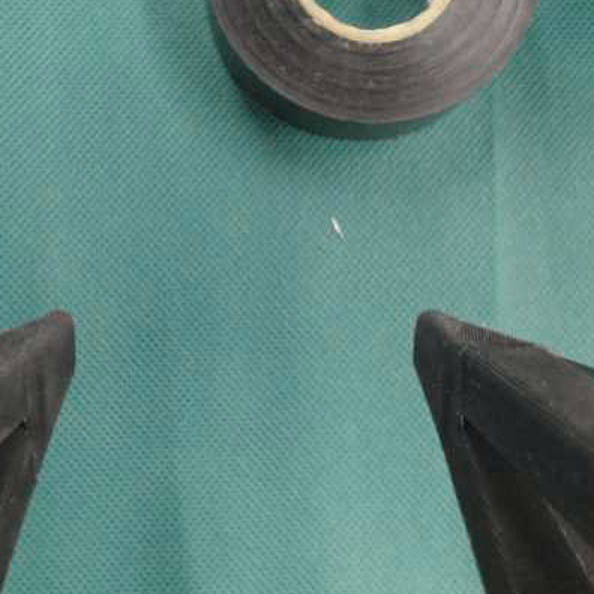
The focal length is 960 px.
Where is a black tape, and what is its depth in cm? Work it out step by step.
Position in the image: (336, 86)
Opposite edges: (218, 41), (519, 41)
Span in the image = 519 − 218 = 301 px
Physical span ≈ 6.3 cm
Depth = focal length × physical span / span in the image = 960 × 6.3 / 301 = 20.1 cm
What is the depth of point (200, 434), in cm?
20.9
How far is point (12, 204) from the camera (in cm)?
21.0
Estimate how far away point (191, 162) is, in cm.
21.2
